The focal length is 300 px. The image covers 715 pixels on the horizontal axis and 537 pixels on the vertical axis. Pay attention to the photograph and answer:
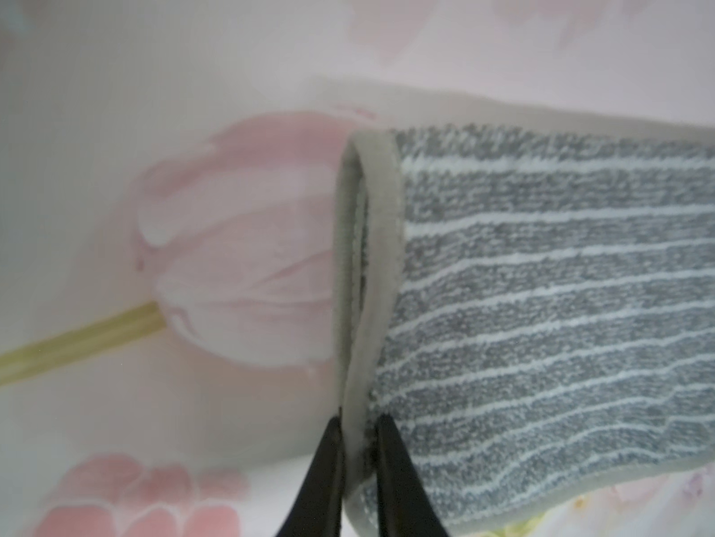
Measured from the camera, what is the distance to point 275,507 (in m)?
0.098

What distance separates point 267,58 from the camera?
0.215 ft

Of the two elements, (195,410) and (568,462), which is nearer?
(195,410)

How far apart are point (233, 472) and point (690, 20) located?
186 mm

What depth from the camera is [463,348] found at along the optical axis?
3.80 inches

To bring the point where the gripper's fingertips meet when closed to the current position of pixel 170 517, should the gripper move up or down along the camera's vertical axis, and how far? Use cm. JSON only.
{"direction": "down", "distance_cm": 1.9}

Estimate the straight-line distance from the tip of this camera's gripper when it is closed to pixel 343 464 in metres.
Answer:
0.014

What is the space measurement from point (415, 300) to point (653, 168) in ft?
0.275

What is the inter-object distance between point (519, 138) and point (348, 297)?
62 mm

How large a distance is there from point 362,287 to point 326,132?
39 millimetres

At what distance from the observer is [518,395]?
0.347ft

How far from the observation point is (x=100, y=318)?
0.072 metres

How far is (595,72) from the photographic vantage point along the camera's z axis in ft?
0.275

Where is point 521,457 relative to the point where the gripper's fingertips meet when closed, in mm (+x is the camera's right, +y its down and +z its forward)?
(62, 20, 20)

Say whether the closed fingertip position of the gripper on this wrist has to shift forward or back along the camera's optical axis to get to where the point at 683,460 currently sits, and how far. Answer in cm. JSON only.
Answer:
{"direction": "forward", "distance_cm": 5.0}

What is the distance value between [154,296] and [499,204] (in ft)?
0.301

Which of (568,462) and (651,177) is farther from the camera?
(568,462)

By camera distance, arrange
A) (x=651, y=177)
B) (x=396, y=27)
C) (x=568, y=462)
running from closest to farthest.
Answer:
(x=396, y=27) < (x=651, y=177) < (x=568, y=462)

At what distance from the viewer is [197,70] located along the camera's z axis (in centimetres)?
6.3

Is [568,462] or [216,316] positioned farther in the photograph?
[568,462]

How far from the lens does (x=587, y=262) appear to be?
0.095 m

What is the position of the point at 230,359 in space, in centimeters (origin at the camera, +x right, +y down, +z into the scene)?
(-3.4, 2.3, 8.2)

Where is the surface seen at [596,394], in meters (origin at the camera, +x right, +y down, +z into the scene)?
(0.092, 0.045, 0.115)

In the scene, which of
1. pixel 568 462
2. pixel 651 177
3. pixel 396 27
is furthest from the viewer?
pixel 568 462

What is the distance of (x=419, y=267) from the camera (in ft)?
0.276

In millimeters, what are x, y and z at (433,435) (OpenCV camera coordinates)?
(26, 54, 105)

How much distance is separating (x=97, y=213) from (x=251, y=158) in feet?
0.113
